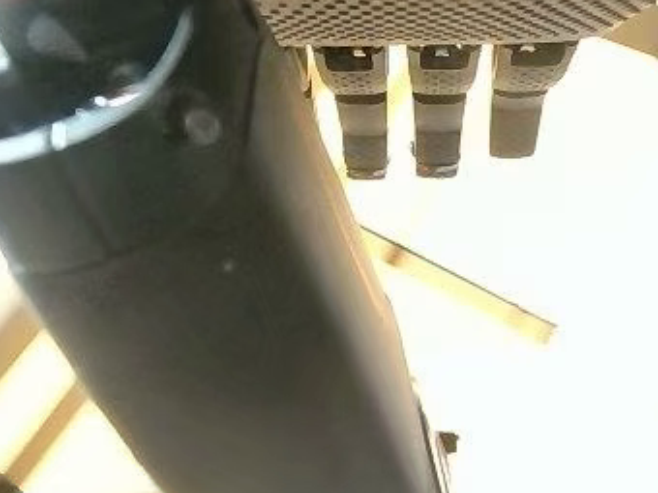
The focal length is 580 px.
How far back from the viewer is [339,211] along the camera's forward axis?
0.222 ft

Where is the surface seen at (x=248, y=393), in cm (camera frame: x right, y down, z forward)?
(-0.9, 1.6, 6.4)

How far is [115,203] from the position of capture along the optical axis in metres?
0.052

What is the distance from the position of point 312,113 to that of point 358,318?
0.024 m

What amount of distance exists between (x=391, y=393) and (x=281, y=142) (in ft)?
0.118

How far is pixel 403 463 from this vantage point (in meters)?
0.080

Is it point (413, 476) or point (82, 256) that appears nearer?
point (82, 256)

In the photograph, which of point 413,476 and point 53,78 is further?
point 413,476

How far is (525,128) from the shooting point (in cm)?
15.0

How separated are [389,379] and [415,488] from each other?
0.076 ft

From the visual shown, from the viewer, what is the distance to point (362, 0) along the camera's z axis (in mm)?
68

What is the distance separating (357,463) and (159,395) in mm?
28

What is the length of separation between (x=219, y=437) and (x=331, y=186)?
31 millimetres

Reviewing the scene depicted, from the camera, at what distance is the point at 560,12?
7.2 centimetres

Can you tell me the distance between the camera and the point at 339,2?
0.070m

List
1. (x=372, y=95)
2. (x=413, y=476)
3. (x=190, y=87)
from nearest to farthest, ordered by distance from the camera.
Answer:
1. (x=190, y=87)
2. (x=413, y=476)
3. (x=372, y=95)

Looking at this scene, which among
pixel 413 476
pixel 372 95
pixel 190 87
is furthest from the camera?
pixel 372 95

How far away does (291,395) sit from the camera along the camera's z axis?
2.58 inches

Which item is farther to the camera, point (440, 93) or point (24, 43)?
point (440, 93)

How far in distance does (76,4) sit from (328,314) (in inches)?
1.41

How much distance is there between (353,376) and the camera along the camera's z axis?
0.223 ft

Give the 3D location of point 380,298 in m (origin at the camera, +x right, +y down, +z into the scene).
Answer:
(0.007, 0.007, 0.076)

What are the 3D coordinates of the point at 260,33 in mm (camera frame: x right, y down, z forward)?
(-6, -19, 55)
